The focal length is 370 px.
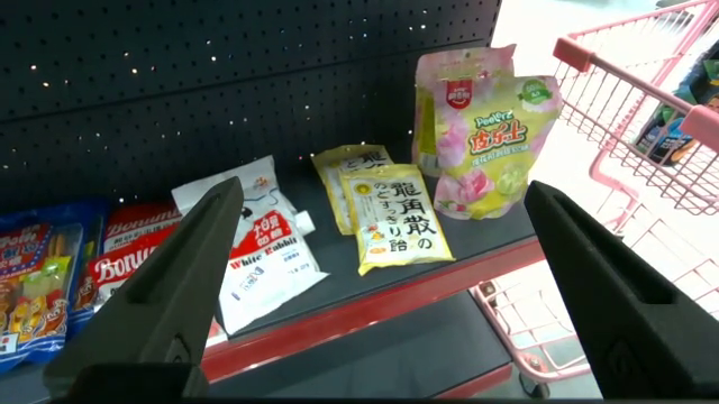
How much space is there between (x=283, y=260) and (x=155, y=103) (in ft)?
0.921

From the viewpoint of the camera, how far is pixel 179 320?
81mm

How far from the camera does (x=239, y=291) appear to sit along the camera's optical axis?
44.6 centimetres

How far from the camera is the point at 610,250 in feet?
0.315

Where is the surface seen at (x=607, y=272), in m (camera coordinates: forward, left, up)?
(0.087, -0.060, -0.015)

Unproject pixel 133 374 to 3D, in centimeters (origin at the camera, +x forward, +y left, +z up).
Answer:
(6.1, 3.8, -2.8)

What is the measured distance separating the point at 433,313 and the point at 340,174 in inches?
18.14

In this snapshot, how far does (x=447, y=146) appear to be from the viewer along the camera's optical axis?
0.487 m

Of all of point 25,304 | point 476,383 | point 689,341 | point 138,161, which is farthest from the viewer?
point 476,383

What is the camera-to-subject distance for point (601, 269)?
89mm

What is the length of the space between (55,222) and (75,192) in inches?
2.07

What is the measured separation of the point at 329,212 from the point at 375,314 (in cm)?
16.6

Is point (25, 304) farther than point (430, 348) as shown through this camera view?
No

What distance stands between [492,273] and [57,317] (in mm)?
555

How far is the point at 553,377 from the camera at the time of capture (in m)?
0.775

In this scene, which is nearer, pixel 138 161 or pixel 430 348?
pixel 138 161

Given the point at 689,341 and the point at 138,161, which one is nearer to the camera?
the point at 689,341

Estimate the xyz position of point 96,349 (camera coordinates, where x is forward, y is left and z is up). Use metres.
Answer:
(0.066, 0.047, -0.025)

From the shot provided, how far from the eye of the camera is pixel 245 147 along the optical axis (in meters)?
0.592

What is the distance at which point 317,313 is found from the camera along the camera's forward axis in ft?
1.504

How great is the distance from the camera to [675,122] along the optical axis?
46.6cm

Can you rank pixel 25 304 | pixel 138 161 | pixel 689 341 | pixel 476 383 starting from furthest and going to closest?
pixel 476 383, pixel 138 161, pixel 25 304, pixel 689 341

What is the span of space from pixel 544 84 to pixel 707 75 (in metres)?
0.178
